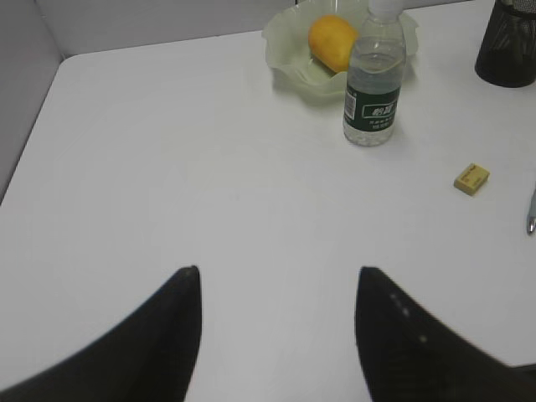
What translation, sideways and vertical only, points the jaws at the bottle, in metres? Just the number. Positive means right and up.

[+0.104, +0.040]

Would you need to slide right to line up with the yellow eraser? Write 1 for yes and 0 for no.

1

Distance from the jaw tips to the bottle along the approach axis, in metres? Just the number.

0.330

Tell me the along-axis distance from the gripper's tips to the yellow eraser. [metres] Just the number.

0.305

